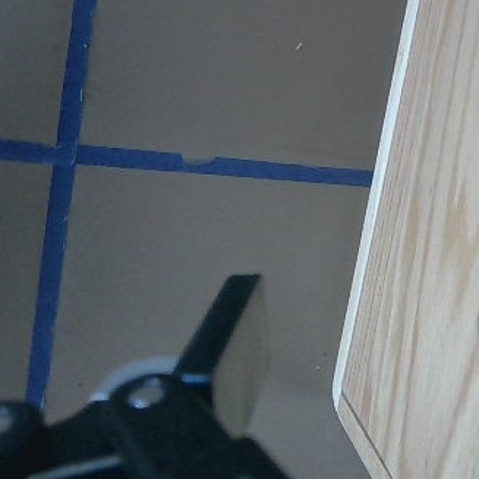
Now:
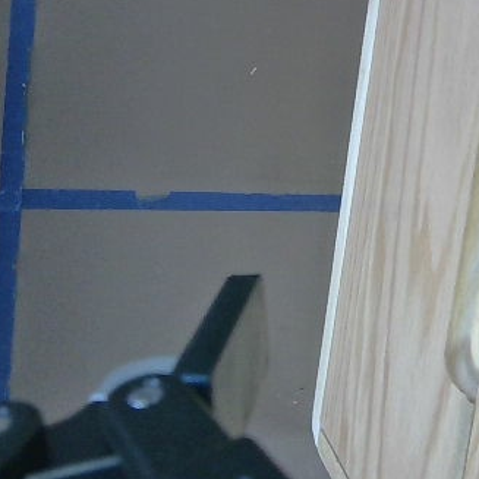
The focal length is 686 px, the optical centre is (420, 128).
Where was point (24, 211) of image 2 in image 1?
[78, 166]
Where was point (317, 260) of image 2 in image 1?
[347, 231]
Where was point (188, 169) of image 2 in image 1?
[232, 136]
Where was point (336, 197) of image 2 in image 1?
[368, 172]
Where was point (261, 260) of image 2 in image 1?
[296, 227]
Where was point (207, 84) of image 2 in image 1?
[255, 56]
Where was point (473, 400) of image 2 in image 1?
out of view
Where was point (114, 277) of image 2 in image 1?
[157, 235]
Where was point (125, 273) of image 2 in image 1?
[167, 232]
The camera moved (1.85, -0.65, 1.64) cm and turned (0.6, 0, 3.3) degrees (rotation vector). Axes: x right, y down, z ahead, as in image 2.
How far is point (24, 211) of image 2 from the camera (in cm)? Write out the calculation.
Same point in image 1: (78, 166)
Lens distortion: small
Corrected for the turn = (78, 166) rotated by (-0.6, 0, -3.3) degrees = (81, 193)
Parallax in x = 81 - 24 = 57 px
Pixels from centre = 81 - 420 = -339 px
Depth = (focal length × move right - pixels from centre × move ahead) / parallax = (686 × 1.85 - (-339) × 1.64) / 57 = (1269.1 - (-555.96)) / 57 = 1825.06 / 57 = 32.0 cm
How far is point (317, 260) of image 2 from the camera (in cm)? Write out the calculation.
Same point in image 1: (347, 231)
Lens distortion: small
Corrected for the turn = (347, 231) rotated by (-0.6, 0, -3.3) degrees = (353, 242)
Parallax in x = 353 - 317 = 36 px
Pixels from centre = 353 - 420 = -67 px
Depth = (focal length × move right - pixels from centre × move ahead) / parallax = (686 × 1.85 - (-67) × 1.64) / 36 = (1269.1 - (-109.88)) / 36 = 1378.98 / 36 = 38.3 cm
